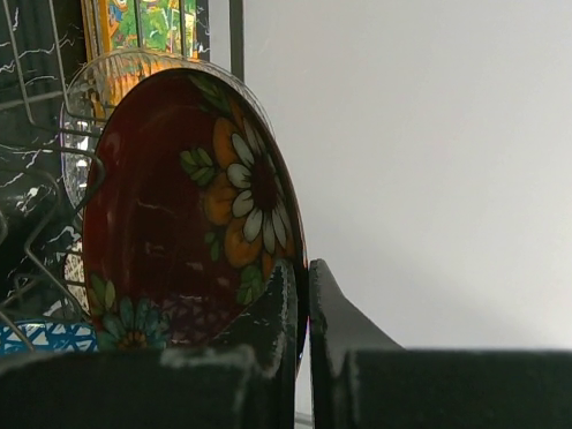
Q: How far into the scene is the rack at (x=4, y=92), counting from the camera? Roughly is fine.
A: In this image, the depth of the rack at (x=4, y=92) is roughly 272 millimetres.
Q: distance between the red floral bowl at (x=194, y=209) and the rack at (x=4, y=92)? Roughly is fine.
A: Going straight from the red floral bowl at (x=194, y=209) to the rack at (x=4, y=92) covers 165 millimetres.
Q: Depth of the red floral bowl at (x=194, y=209) from the viewer? Roughly is fine.
A: The camera is separated from the red floral bowl at (x=194, y=209) by 195 millimetres.
Q: Range to point (x=321, y=249)? Roughly is fine.
A: The estimated depth of point (x=321, y=249) from the camera is 598 millimetres.
Q: What's the z-distance of point (x=200, y=278) from the camera? Roughly is fine.
A: The distance between the lens and point (x=200, y=278) is 198 millimetres.
Q: Distance from point (x=62, y=128) to point (x=345, y=108)? Roughly is fine.
A: Point (x=345, y=108) and point (x=62, y=128) are 301 millimetres apart.
Q: If I'm looking through this camera, how far away is point (x=62, y=128)? Roughly is fine.
A: In camera coordinates, point (x=62, y=128) has a depth of 320 millimetres.
Q: What's the depth of point (x=475, y=125) in this frame? Roughly is fine.
A: The distance between the camera and point (x=475, y=125) comes out to 478 millimetres.
